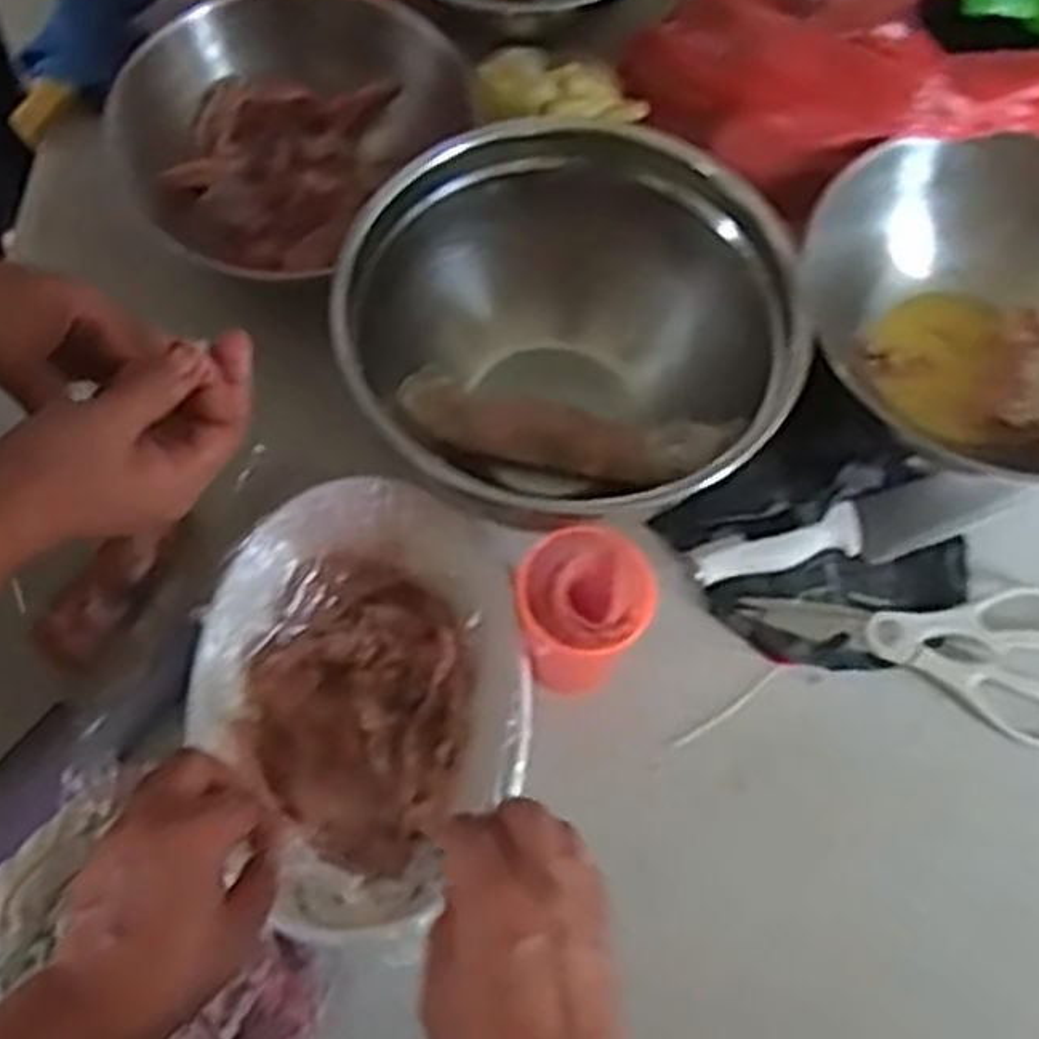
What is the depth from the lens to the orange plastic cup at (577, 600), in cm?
63.2
